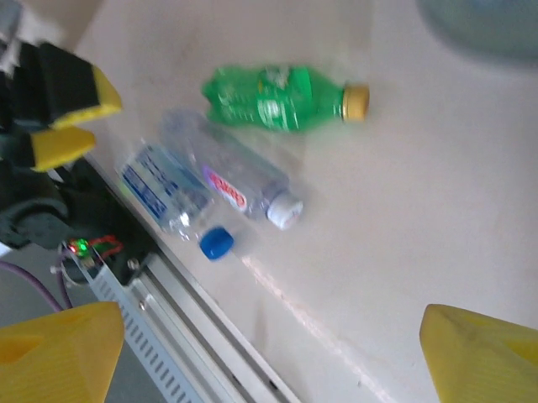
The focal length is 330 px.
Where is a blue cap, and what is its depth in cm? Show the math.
Pixel: (217, 241)
Edge pixels: (203, 253), (229, 232)
Apparent size = sqrt((229 - 203)^2 + (253 - 232)^2) = 33 px
True size: about 3.2 cm
Depth = focal length * true size / apparent size = 330 * 3.2 / 33 = 32.0 cm
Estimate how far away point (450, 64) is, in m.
0.287
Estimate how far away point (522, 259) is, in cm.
25.1
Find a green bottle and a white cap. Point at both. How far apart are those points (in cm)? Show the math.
Green bottle: pixel (284, 98), depth: about 28.6 cm
White cap: pixel (284, 210), depth: about 29.4 cm
Difference across the image: about 9.7 cm
Depth difference = 29.4 - 28.6 = 0.8 cm
Total distance = sqrt(difference across the image^2 + depth difference^2) = sqrt(9.7^2 + 0.8^2) = 9.7 cm
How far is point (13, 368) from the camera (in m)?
0.059
